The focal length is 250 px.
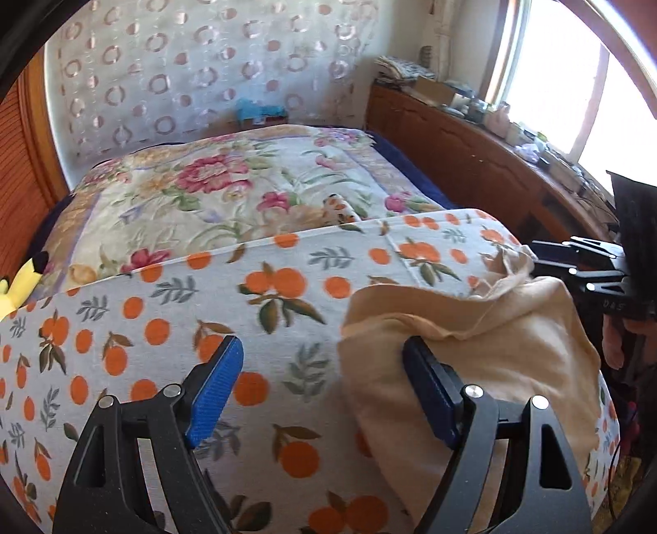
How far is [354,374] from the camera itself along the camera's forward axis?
110 mm

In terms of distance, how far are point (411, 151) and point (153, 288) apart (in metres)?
1.67

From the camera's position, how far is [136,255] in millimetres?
480

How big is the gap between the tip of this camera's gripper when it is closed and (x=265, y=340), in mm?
36

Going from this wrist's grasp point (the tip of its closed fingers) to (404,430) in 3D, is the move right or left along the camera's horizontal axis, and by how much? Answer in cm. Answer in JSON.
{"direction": "right", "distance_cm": 3.5}

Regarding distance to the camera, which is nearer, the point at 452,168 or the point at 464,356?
the point at 464,356

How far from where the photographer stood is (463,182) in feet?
3.85

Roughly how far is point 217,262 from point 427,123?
157.8 centimetres

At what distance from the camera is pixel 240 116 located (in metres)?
1.34

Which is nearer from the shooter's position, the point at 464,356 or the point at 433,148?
the point at 464,356

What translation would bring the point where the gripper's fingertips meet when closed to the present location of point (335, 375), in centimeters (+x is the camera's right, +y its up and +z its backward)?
(0.8, -2.1, -0.6)

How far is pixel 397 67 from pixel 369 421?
188.6 cm

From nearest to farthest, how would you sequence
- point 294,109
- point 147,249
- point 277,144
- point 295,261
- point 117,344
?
point 117,344 < point 295,261 < point 147,249 < point 277,144 < point 294,109

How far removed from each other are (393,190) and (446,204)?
206 millimetres

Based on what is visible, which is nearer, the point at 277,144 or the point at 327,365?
the point at 327,365

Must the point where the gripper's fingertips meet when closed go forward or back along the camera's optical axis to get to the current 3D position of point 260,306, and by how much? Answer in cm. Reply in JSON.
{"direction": "forward", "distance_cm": 2.7}

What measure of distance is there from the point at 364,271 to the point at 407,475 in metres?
0.14

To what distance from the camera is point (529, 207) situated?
859 mm

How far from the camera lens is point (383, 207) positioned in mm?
726

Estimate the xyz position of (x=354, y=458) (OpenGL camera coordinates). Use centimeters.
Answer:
(1.7, -9.4, -10.7)

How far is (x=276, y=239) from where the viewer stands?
0.651 feet

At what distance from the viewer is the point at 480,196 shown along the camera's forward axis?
110.2cm

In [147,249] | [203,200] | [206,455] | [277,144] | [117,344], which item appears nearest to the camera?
[206,455]

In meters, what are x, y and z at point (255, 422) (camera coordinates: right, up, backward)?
(-0.035, -0.076, -0.113)

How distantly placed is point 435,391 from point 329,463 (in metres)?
0.07

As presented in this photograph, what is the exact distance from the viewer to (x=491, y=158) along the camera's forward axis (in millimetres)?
971

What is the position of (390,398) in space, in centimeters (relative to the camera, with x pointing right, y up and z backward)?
(2.9, -5.2, -9.9)
